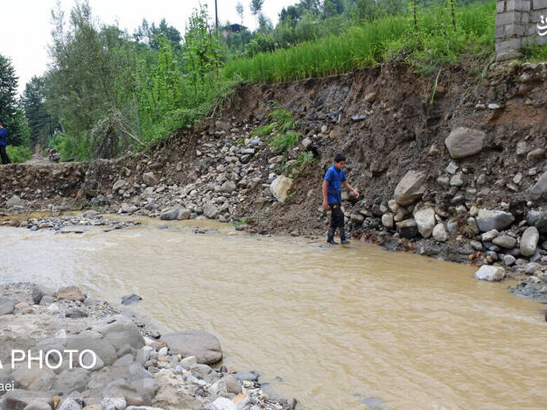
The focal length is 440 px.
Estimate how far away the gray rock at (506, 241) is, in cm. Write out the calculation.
Edges: (494, 238), (515, 246)
True size: about 33.1 cm
Apparent size = sqrt((515 - 494)^2 + (246 - 238)^2) = 22 px
Depth = focal length * true size / apparent size = 440 * 33.1 / 22 = 662.0 cm
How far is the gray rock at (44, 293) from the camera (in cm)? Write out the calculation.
Edges: (31, 295), (54, 295)
True size: about 28.7 cm
Apparent size = 54 - 31 = 23 px
Depth = focal length * true size / apparent size = 440 * 28.7 / 23 = 549.0 cm
